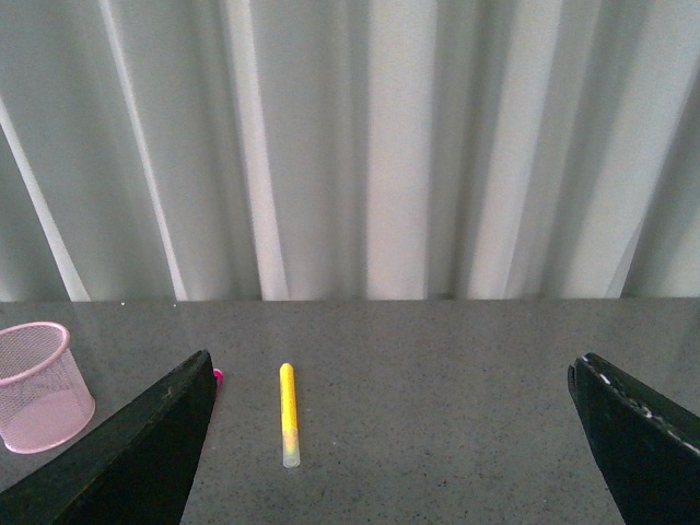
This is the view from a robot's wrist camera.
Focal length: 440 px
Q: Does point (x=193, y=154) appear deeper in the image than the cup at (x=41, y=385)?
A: yes
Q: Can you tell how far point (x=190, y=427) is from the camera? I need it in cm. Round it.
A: 9 centimetres or so.
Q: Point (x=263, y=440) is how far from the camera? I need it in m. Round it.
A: The camera is 0.43 metres from point (x=263, y=440).
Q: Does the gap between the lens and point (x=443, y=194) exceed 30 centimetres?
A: yes
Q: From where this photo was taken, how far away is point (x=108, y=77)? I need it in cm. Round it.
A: Looks like 54 centimetres.
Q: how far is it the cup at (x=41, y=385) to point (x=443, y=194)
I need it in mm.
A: Around 523 millimetres, point to point.
